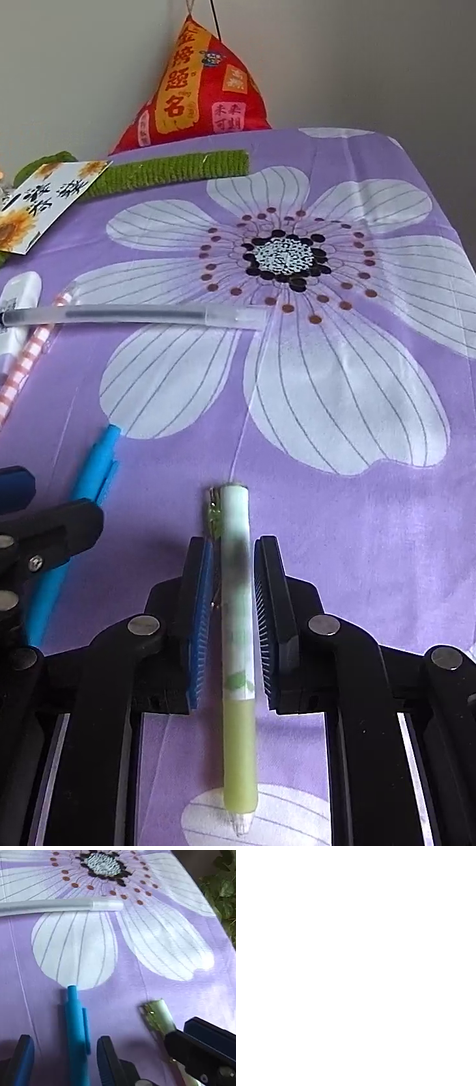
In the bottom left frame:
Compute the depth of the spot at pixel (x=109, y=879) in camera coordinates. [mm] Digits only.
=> 196
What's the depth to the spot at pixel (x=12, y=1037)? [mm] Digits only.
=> 116
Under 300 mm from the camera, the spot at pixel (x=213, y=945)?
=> yes
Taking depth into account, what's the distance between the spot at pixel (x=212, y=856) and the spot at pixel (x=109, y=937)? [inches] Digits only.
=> 25.4
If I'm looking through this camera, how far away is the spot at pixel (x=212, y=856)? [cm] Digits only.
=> 61.5
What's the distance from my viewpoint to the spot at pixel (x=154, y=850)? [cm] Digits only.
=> 24.4
